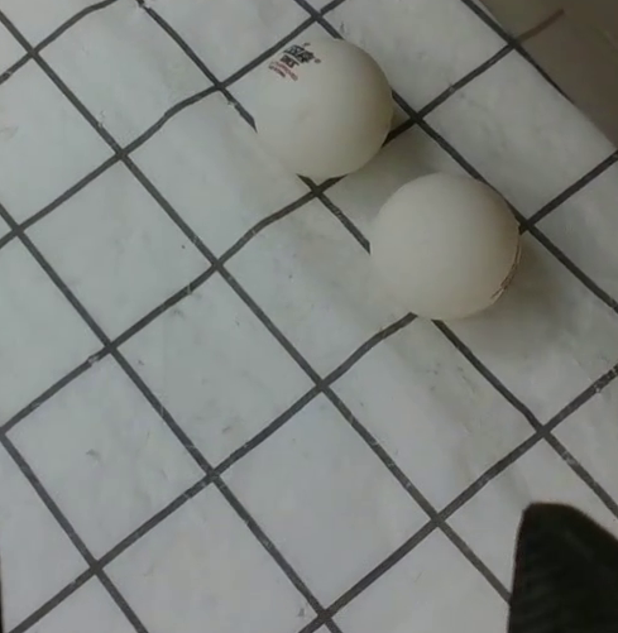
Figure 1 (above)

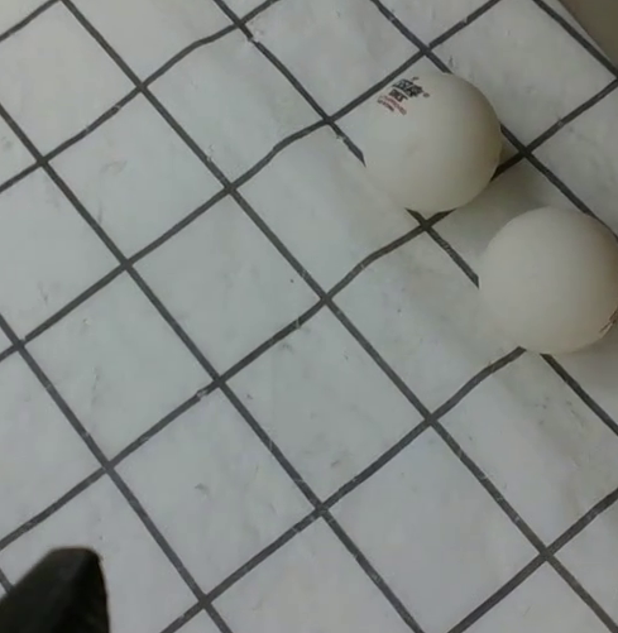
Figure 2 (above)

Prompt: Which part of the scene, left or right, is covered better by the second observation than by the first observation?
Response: Left

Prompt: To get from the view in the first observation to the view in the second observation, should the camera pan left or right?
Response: Left

